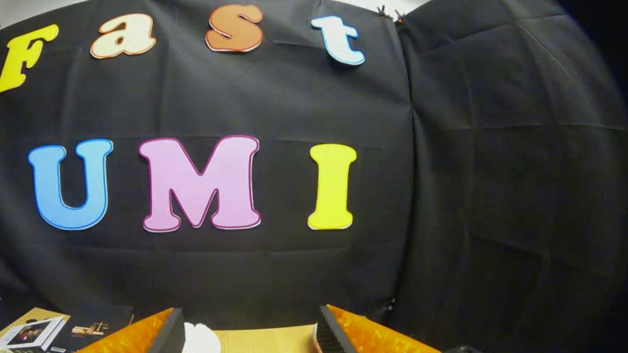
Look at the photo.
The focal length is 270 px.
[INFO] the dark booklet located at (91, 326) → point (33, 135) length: 724 mm
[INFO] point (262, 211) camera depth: 800 mm
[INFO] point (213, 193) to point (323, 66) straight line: 615 mm
